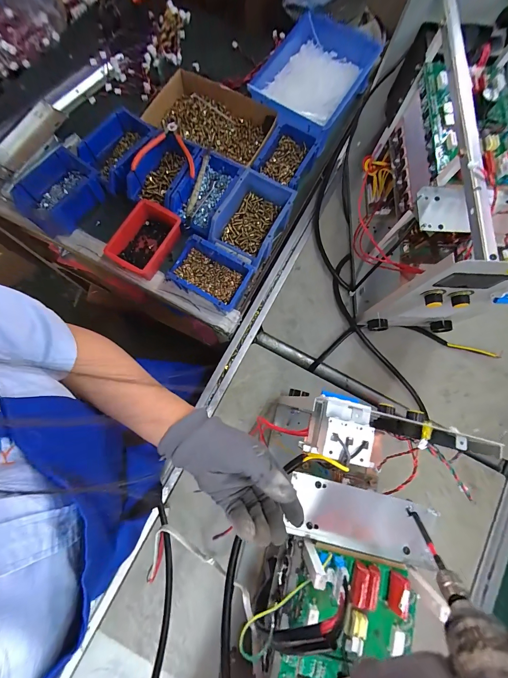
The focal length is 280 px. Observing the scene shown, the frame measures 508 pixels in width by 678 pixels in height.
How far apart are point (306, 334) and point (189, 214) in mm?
361

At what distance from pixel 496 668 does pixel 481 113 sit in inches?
23.12

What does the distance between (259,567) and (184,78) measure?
3.280 ft

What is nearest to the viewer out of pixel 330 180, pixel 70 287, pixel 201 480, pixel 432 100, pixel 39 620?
pixel 39 620

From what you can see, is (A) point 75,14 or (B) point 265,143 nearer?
(B) point 265,143

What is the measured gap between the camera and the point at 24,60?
2.149ft

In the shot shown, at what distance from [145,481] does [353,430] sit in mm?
332

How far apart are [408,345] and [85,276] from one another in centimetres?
103.6

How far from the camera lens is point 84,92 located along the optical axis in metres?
0.653

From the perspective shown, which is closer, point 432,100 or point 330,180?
point 432,100

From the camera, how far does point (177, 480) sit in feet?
1.819

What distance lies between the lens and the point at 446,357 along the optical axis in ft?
1.998

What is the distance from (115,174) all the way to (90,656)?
2.991 feet

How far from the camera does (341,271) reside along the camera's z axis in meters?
0.631

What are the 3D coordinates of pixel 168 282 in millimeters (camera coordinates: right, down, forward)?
(-183, -122, 593)

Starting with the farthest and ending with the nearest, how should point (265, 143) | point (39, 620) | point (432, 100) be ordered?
point (265, 143), point (432, 100), point (39, 620)

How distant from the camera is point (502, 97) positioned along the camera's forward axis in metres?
0.422

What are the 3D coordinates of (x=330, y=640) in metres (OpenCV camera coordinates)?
(0.068, 0.268, 0.245)

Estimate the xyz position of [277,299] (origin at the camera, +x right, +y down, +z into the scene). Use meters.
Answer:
(0.053, -0.090, 0.625)

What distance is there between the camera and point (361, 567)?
0.969 feet

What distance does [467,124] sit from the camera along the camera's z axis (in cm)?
35.3

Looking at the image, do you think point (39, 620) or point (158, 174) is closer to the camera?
point (39, 620)

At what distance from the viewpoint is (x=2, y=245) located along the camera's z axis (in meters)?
0.972
